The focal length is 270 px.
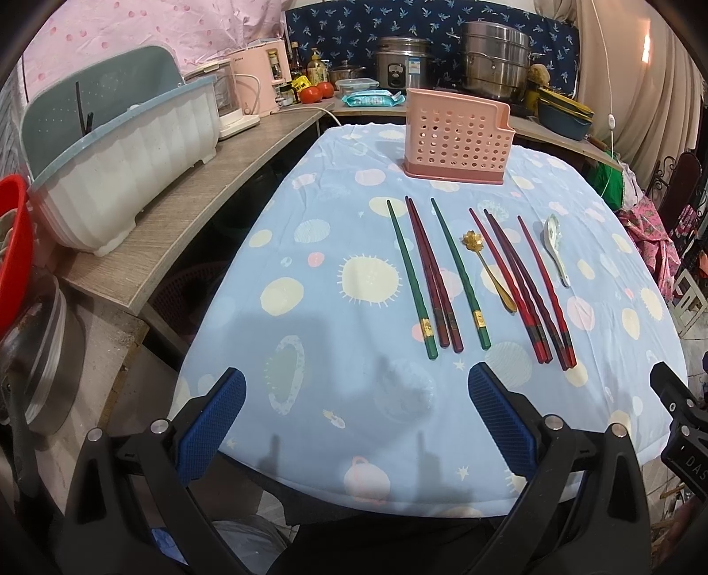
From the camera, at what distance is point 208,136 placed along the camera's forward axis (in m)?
0.412

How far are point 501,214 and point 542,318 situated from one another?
18.2cm

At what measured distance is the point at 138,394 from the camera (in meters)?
0.274

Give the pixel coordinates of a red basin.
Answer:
(13,248)

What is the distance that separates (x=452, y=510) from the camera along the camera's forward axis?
0.140 metres

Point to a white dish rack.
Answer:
(115, 151)

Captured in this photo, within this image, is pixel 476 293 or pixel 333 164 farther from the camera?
pixel 333 164

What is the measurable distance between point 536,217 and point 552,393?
284 mm

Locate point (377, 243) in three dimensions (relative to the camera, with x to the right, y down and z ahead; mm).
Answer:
(27, -51, 319)

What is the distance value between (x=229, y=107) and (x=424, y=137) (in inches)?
20.91

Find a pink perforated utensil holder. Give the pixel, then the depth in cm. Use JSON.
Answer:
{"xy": [458, 142], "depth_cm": 36.6}

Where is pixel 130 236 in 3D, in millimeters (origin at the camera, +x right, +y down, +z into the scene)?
(-344, -78, 308)

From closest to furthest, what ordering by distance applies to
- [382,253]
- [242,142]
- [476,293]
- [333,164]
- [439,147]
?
[476,293] → [382,253] → [439,147] → [333,164] → [242,142]

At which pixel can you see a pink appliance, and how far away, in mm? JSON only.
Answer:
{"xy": [261, 75], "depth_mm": 588}

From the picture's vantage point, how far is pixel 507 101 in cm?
73.2

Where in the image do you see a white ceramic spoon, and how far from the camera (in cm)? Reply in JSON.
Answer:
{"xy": [552, 248], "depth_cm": 29.6}

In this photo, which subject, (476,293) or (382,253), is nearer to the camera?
(476,293)

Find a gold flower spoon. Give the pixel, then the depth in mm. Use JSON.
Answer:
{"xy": [487, 266], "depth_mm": 290}

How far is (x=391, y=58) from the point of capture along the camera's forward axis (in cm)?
76.6

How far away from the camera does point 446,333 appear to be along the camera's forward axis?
9.25 inches

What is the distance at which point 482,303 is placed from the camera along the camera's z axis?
25.7 centimetres

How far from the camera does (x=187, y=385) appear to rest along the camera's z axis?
222mm

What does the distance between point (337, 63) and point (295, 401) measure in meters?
1.506
